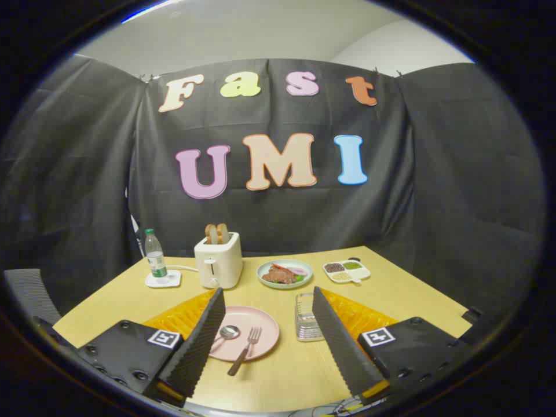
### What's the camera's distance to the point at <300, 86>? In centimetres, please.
86.2 cm

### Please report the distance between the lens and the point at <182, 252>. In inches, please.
36.5 in

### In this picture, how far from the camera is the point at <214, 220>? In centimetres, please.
93.1 cm

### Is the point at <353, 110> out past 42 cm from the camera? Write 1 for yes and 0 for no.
1

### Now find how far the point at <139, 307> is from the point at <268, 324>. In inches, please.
16.0 in

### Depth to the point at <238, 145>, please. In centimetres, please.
89.0 cm

